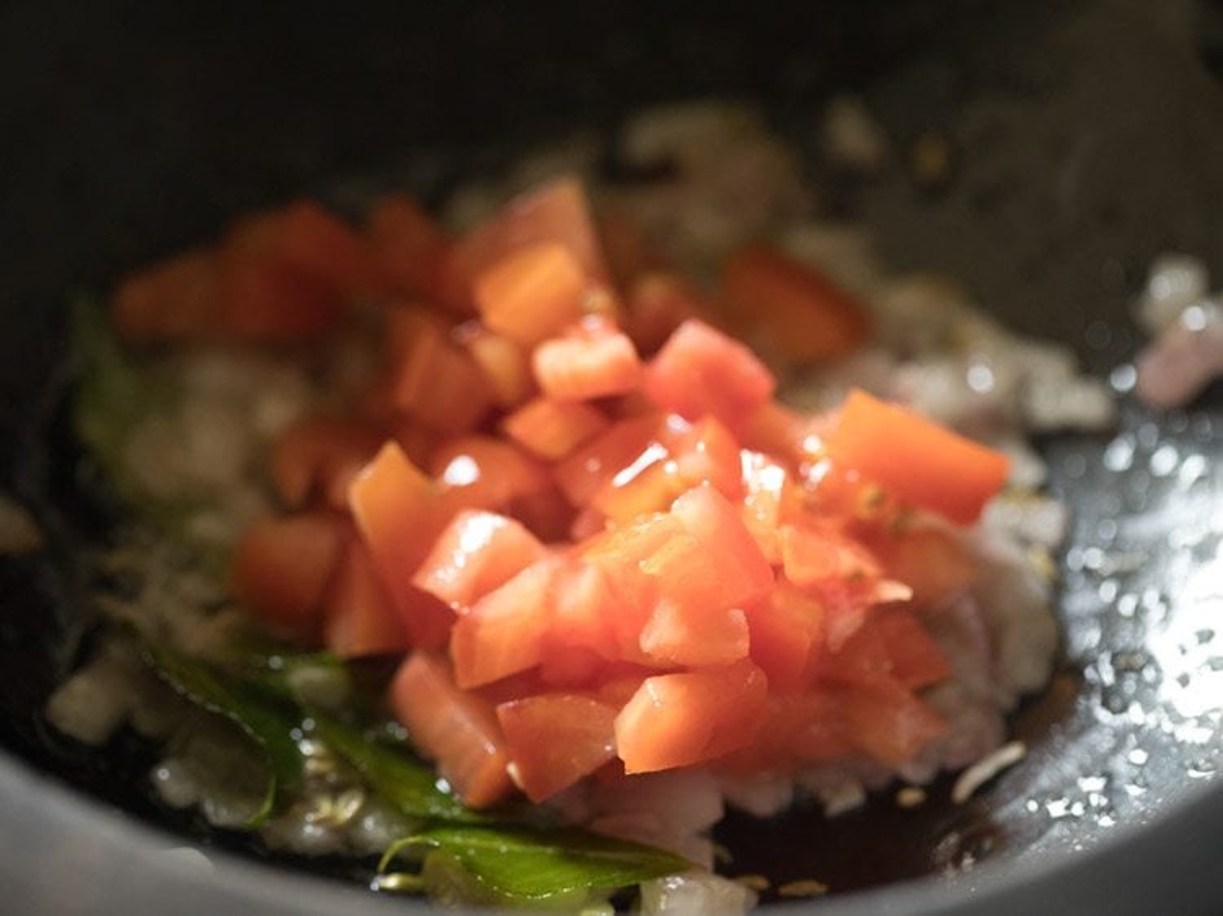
(1) How much distance lies between the chopped tomato at (401, 537) and the curry leaf at (540, 858), point to point? Answer in centimetres. No need to be exact. Write numbers in words.
Solution: Four centimetres.
(2) Please tell me the depth of the chopped tomato at (401, 537) as seen from the camera. Answer in centimetres. No need to be exact. Write numbers in words.
Solution: Twenty-five centimetres.
(3) Tell me how long the chopped tomato at (401, 537) is, end to end. Answer in centimetres. No need to be exact. Write numbers in words.
Solution: Two centimetres.
(4) What is the distance between the camera and the curry leaf at (540, 858)? Answer in centimetres. No need to be exact. Write numbers in words.
Solution: Twenty-three centimetres.
